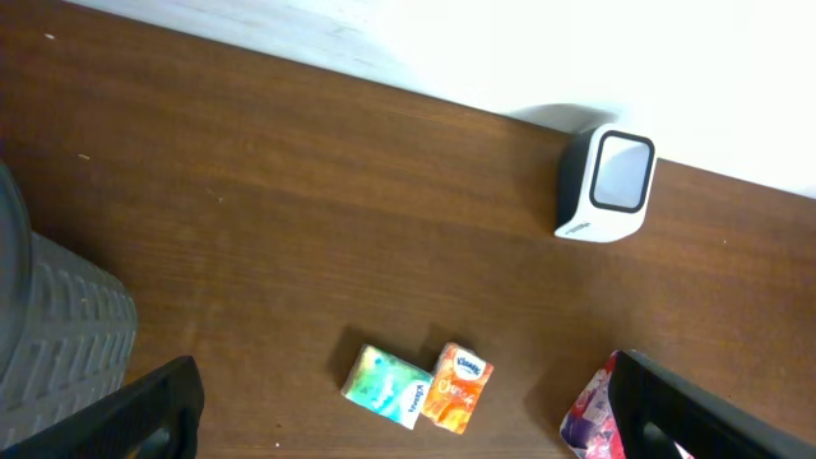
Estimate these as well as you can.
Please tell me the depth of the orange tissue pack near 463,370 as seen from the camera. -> Approximately 41.6 centimetres
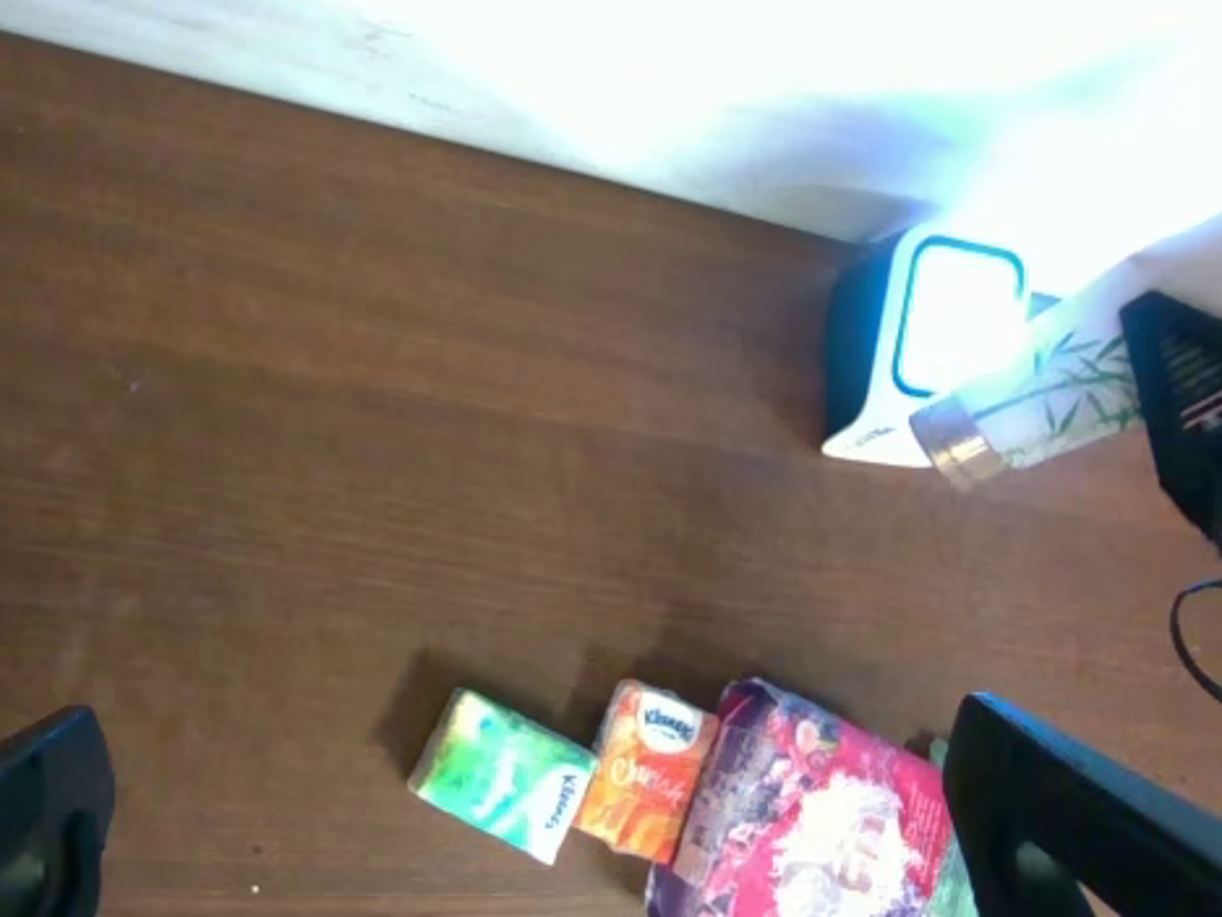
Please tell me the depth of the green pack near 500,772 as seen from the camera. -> Approximately 39.2 centimetres
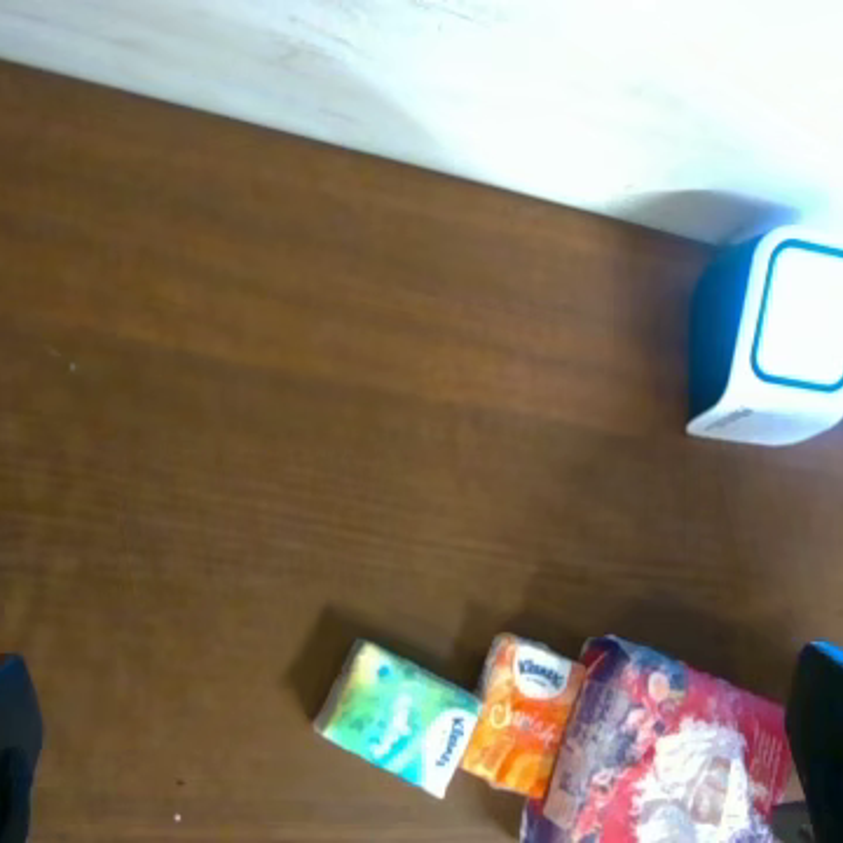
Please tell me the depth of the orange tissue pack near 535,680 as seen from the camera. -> Approximately 42.3 centimetres
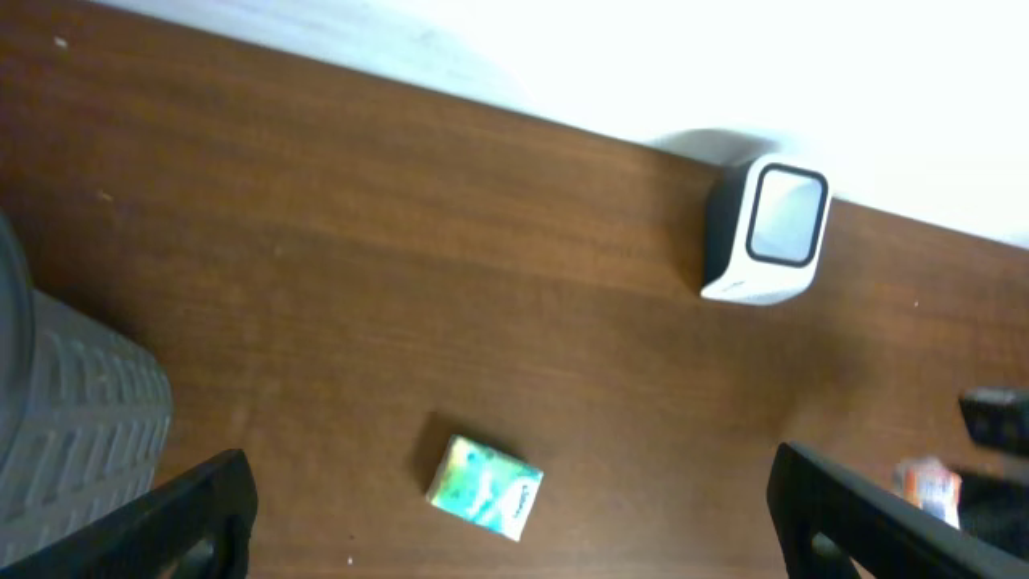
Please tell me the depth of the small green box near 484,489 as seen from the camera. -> Approximately 38.8 centimetres
